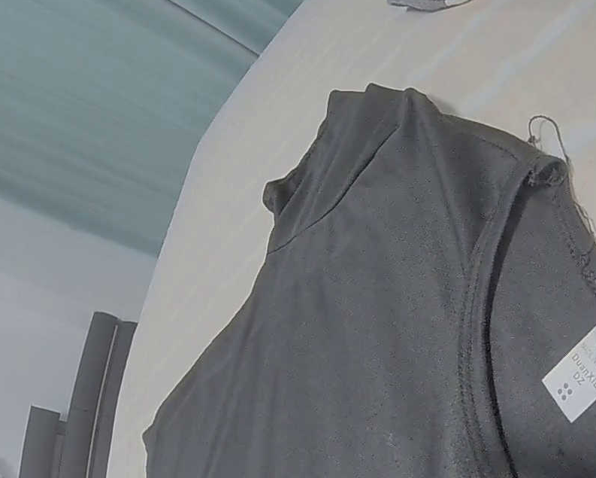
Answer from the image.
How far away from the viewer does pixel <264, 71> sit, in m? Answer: 1.011 m from the camera.
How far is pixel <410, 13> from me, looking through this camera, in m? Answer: About 0.358 m.
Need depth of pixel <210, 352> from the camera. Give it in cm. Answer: It's about 40.7 cm away.
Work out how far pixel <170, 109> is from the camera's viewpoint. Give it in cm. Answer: It's about 184.0 cm away.
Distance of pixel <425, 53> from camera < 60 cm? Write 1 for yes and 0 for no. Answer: 1
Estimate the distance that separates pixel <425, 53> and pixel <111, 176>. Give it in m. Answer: ~2.248 m
